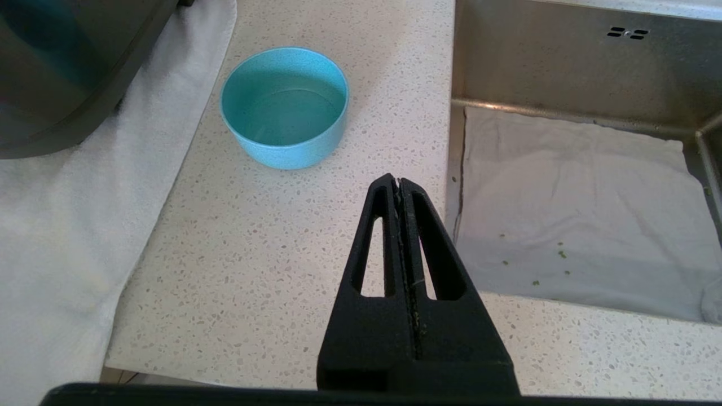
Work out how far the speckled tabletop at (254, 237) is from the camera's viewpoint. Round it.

Maybe 12in.

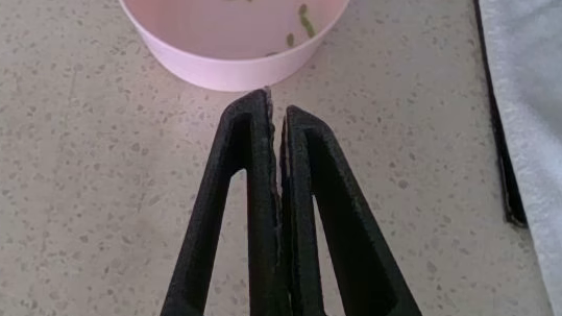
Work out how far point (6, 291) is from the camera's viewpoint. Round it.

Maybe 11in.

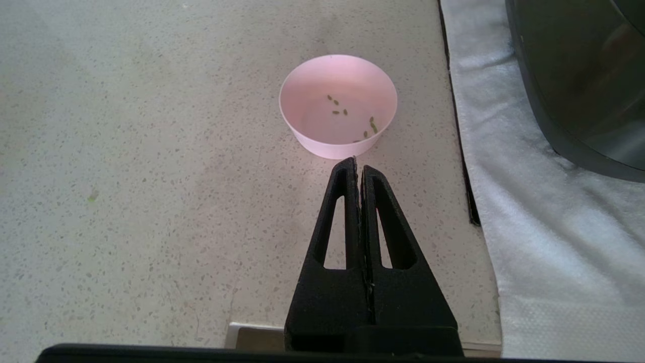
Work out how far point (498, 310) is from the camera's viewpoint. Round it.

Maybe 11in.

